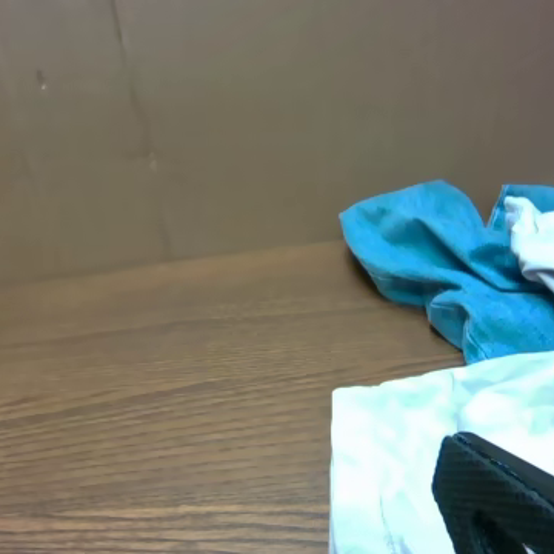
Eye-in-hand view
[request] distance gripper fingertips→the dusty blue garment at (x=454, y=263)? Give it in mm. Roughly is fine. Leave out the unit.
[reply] 403
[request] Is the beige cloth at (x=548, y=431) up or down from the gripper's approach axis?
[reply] down
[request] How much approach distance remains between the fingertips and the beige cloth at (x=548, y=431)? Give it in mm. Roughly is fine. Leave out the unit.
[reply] 106
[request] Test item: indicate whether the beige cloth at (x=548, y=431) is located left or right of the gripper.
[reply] right
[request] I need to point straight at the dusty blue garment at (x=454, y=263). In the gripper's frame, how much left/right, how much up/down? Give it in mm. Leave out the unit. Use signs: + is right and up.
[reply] [216, -99]
